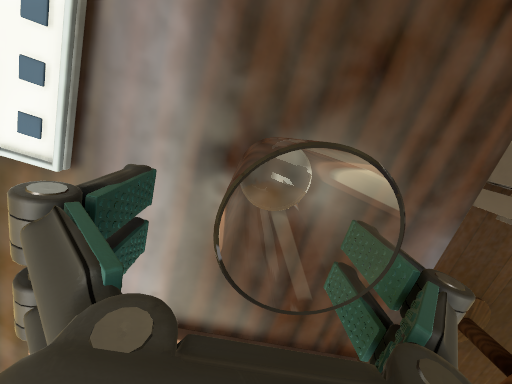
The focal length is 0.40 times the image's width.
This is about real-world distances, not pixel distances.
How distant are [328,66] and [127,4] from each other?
14.7 cm

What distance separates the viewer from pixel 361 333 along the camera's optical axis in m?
0.10

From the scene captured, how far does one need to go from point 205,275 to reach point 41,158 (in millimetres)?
166

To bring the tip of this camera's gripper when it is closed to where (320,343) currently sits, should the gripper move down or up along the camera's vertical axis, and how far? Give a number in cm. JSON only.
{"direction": "down", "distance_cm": 15.0}

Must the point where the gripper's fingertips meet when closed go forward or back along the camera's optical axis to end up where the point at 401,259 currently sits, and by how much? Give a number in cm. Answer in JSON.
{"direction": "back", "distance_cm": 3.6}

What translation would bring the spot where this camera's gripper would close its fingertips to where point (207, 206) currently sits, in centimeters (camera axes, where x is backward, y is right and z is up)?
(-6.8, -4.0, 1.2)

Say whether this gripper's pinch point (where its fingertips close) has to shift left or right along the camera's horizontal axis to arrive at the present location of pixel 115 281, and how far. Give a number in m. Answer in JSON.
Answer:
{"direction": "left", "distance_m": 0.026}

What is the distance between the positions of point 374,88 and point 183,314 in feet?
0.91

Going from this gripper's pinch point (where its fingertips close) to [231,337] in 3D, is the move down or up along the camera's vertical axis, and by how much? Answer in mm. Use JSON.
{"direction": "down", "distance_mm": 136}

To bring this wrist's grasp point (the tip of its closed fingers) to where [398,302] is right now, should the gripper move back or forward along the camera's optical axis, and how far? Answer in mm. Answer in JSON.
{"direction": "back", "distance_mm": 39}

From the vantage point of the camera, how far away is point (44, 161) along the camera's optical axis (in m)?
0.17

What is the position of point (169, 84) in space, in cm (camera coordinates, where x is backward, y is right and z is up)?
(-16.4, -6.5, 8.1)

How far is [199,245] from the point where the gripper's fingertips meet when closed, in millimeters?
97

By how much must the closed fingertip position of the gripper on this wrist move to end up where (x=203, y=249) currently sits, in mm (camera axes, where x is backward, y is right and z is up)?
(-81, -46, -30)

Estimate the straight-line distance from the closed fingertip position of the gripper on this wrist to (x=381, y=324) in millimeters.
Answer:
74

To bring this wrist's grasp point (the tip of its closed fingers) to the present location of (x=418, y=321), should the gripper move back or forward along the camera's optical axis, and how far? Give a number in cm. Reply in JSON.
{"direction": "back", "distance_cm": 7.1}

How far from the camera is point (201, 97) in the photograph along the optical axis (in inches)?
6.58

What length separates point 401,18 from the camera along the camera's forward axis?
157 mm

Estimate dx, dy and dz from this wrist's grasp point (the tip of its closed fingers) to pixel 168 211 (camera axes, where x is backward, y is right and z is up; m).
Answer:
(-0.068, -0.074, 0.008)

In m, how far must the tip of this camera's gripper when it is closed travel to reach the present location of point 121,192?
0.07
